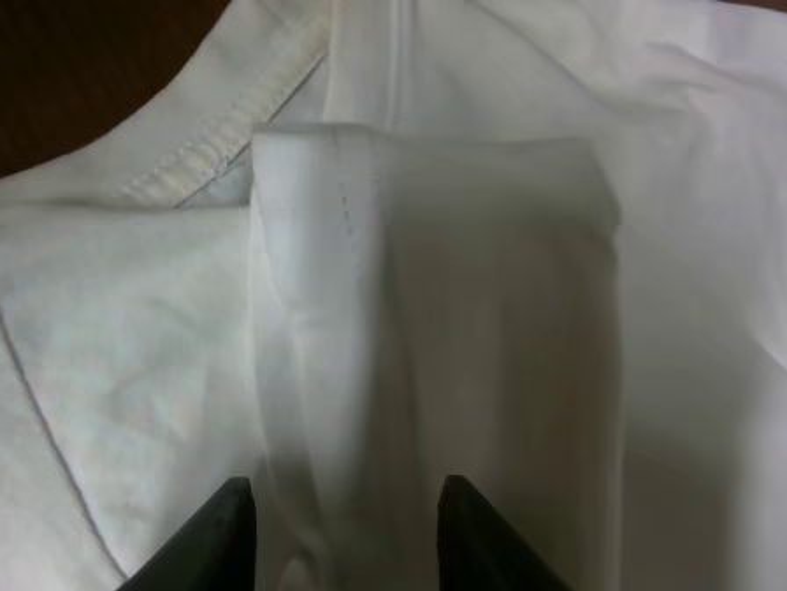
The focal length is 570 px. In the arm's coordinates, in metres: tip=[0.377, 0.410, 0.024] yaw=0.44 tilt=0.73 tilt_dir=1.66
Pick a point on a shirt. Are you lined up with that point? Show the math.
Shirt: at (773, 210)
Where the gripper would land if lowered vertically: (334, 519)
Offset right in the image ≈ 0.127 m
Offset up in the image ≈ 0.079 m
Image right, in the arm's axes = (cos(yaw), sin(yaw)) = (cos(0.44), sin(0.44)) = (0.905, 0.426)
Image up, in the arm's axes = (-sin(yaw), cos(yaw)) = (-0.426, 0.905)
Move = offset right · image right + offset up · image up = 0.127 · (0.905, 0.426) + 0.079 · (-0.426, 0.905) = (0.081, 0.126) m
Target = tip + move = (0.377, 0.410) + (0.081, 0.126) = (0.458, 0.536) m
Length of the move = √(0.081² + 0.126²) = 0.150 m
Lined up (within 0.02 m)? 0.150 ≥ 0.02, so no
